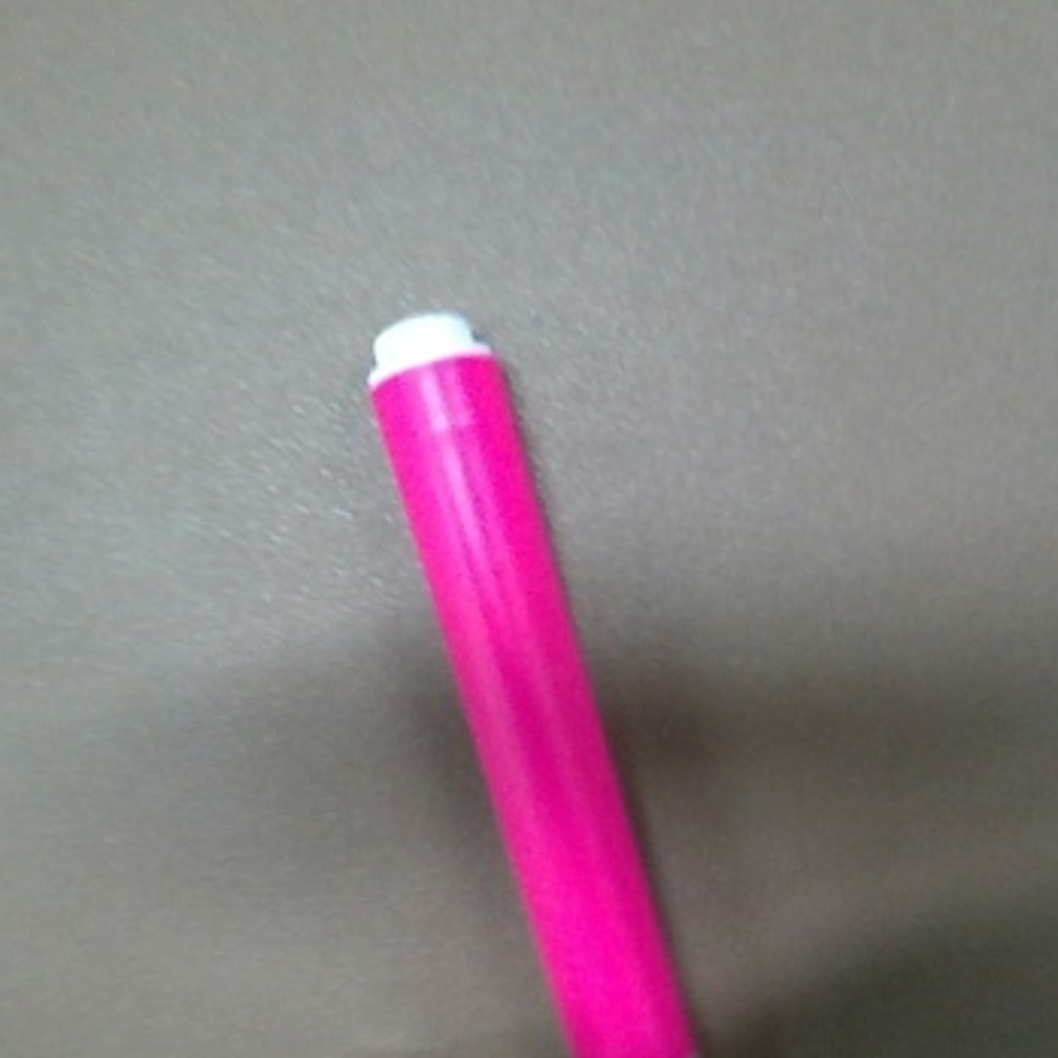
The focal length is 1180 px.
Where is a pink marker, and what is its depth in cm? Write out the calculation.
Position in the image: (438, 392)
Opposite edges: (508, 844), (627, 809)
Span in pixels = √((627 - 508)² + (844 - 809)²) = 124 px
Real span ≈ 1.4 cm
Distance = focal length · real span / span in pixels = 1180 · 1.4 / 124 = 13.3 cm
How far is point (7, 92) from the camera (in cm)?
12.9
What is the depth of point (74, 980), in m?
0.146
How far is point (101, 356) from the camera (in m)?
0.134
